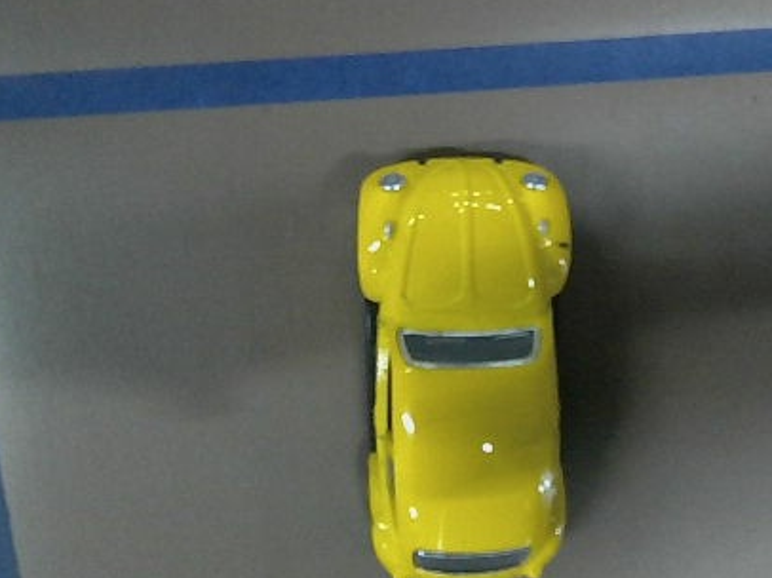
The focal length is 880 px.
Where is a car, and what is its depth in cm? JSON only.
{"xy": [464, 238], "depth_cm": 19.3}
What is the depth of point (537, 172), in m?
0.201
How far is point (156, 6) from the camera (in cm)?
19.9
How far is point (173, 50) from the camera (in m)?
0.201
